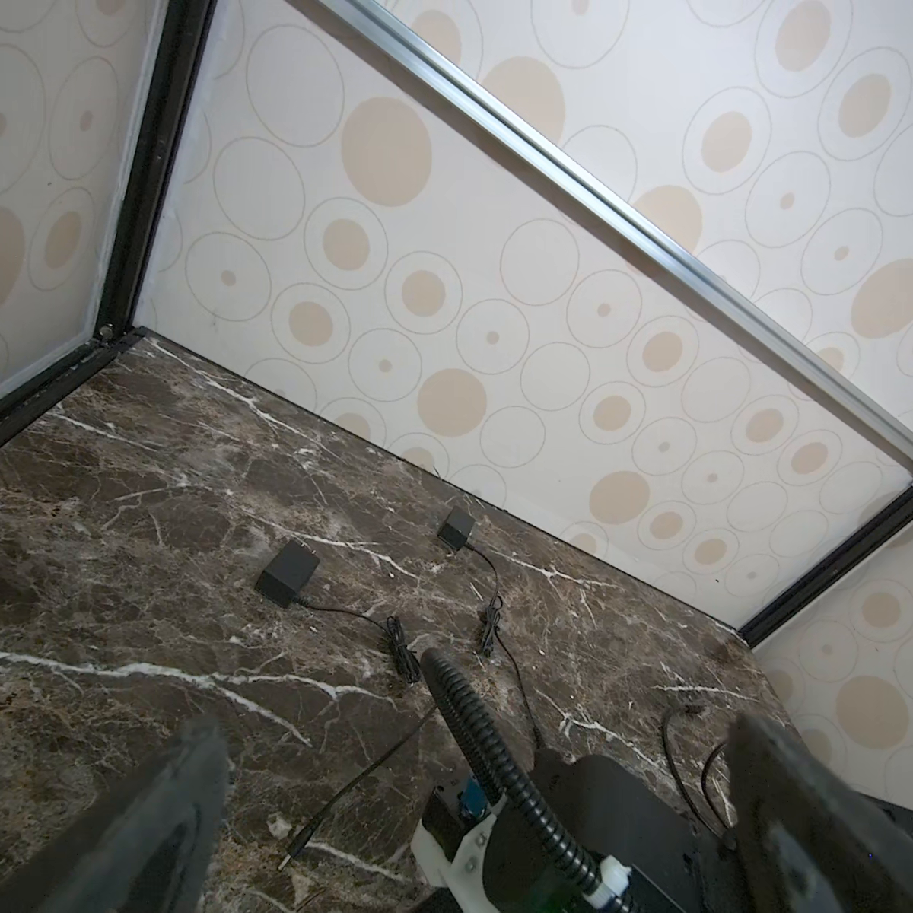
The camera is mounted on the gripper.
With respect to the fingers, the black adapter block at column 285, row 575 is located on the left.
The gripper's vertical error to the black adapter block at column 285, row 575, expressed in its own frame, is 0.209 m down.
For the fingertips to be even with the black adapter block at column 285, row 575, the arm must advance 0.308 m.
